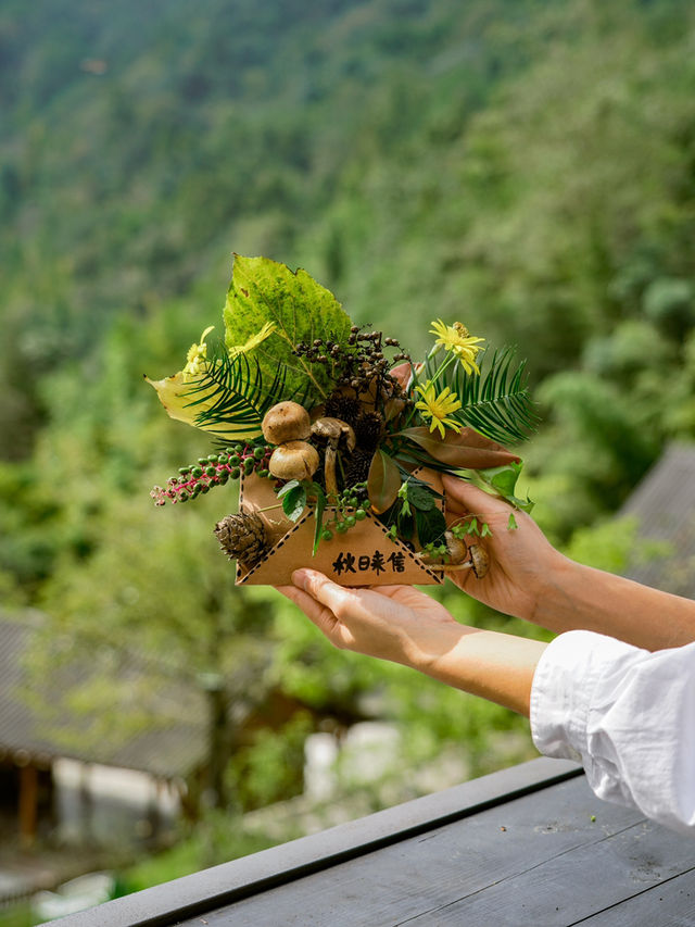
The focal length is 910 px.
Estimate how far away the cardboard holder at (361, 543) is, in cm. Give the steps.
Edge pixels: (236, 565), (442, 574)
Physical size ~ 25.7 cm
Size in the image = sqrt((442 - 236)**2 + (574 - 565)**2) = 206 px
Depth = focal length * physical size / size in the image = 910 * 25.7 / 206 = 113.5 cm
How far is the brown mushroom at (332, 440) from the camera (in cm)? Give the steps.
Edge pixels: (319, 417), (337, 495)
Physical size ~ 9.8 cm
Size in the image = sqrt((337 - 319)**2 + (495 - 417)**2) = 80 px
Depth = focal length * physical size / size in the image = 910 * 9.8 / 80 = 111.5 cm
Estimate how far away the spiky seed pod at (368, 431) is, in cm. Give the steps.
Edge pixels: (368, 412), (368, 451)
Physical size ~ 5.0 cm
Size in the image = 451 - 412 = 39 px
Depth = focal length * physical size / size in the image = 910 * 5.0 / 39 = 116.7 cm
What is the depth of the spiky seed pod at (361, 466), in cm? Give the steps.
Edge pixels: (359, 449), (348, 488)
Physical size ~ 5.0 cm
Size in the image = sqrt((359 - 348)**2 + (488 - 449)**2) = 41 px
Depth = focal length * physical size / size in the image = 910 * 5.0 / 41 = 111.0 cm
